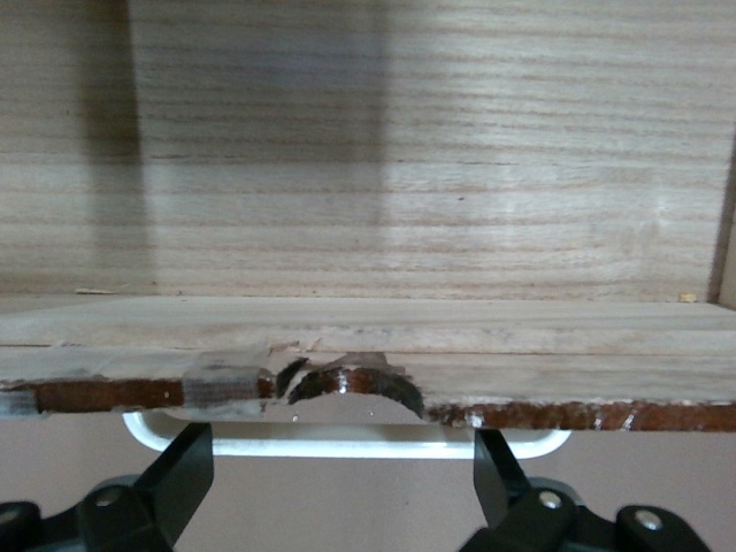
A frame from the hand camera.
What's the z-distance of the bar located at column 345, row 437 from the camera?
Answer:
The bar located at column 345, row 437 sits about 6.5 inches away.
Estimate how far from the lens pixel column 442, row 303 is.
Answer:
7.1 inches.
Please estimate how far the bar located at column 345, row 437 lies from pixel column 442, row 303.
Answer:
Roughly 2.5 inches in a straight line.
